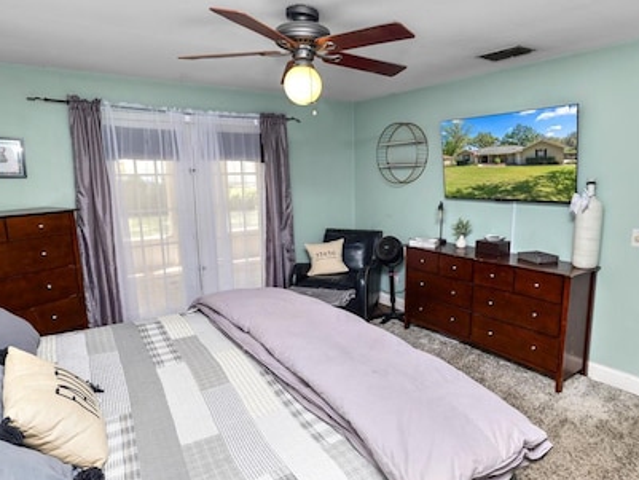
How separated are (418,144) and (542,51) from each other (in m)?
1.64

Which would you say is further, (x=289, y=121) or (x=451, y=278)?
(x=289, y=121)

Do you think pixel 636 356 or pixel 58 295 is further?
pixel 58 295

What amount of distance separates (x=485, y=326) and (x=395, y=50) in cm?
230

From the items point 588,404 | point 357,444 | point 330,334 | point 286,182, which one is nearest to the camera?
point 357,444

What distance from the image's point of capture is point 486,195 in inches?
150

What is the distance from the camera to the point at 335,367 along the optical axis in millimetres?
1789

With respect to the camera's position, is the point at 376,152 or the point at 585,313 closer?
the point at 585,313

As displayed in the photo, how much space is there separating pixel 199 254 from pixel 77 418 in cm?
297

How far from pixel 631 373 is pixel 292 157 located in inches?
150

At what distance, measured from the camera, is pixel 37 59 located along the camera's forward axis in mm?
3429

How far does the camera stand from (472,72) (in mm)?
3640

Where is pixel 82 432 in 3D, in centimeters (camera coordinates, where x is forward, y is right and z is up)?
(144, -76, -63)

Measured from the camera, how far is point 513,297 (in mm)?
3173

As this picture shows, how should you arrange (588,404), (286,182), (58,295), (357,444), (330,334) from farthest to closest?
(286,182) > (58,295) > (588,404) > (330,334) > (357,444)

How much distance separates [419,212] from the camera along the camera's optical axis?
4569 mm

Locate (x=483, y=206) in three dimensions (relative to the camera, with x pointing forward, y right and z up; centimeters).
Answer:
(389, 158, 32)

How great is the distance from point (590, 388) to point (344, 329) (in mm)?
2128

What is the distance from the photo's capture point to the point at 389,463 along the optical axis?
4.18 feet

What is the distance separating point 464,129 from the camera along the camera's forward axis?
12.7 feet

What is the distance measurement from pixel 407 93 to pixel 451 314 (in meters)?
2.40

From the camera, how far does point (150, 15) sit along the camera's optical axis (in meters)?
2.46

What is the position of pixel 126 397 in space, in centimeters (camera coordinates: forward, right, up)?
(185, -80, -67)
